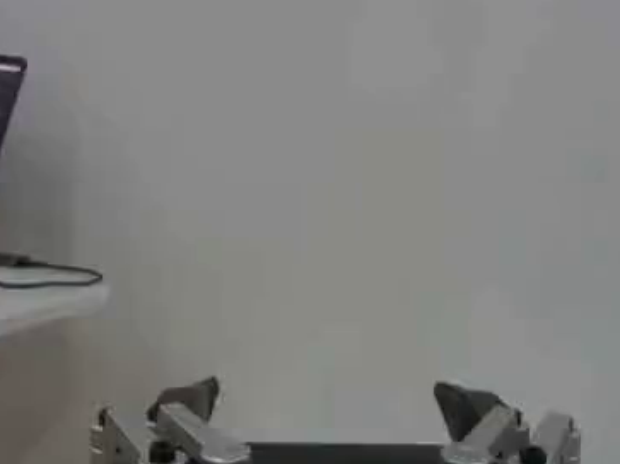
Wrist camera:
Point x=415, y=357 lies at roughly 67.7 centimetres from the camera.
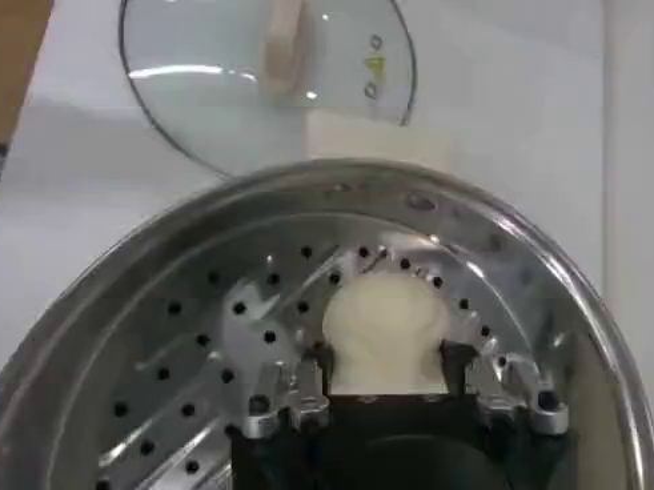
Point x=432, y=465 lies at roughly 10.1 centimetres from the camera.
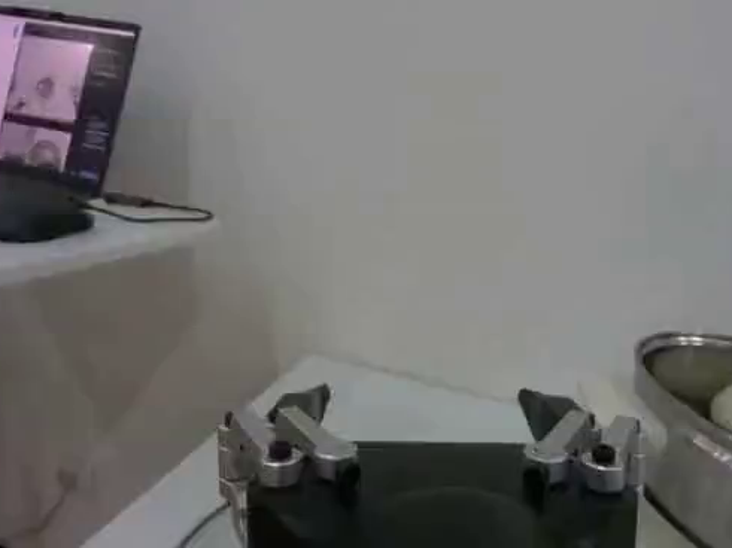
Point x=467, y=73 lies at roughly 65.5 centimetres from the camera.
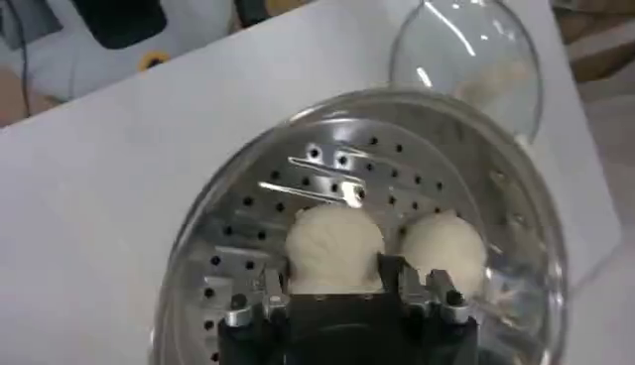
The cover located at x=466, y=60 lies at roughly 49.5 centimetres from the camera.
